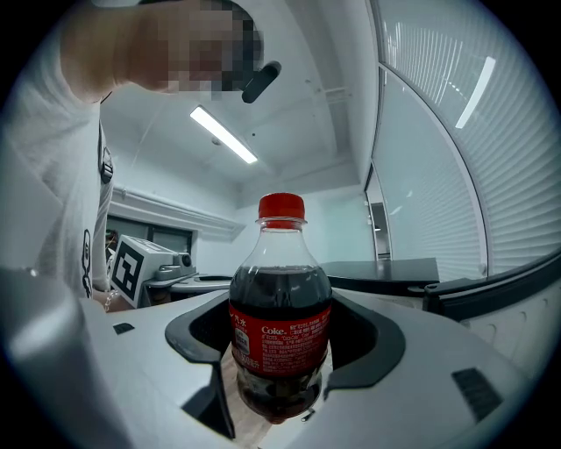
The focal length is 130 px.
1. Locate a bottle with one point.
280,324
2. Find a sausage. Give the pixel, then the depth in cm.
not in frame
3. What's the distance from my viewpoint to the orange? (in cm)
not in frame
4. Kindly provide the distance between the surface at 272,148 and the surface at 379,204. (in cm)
203cm
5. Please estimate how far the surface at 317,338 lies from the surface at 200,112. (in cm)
187cm
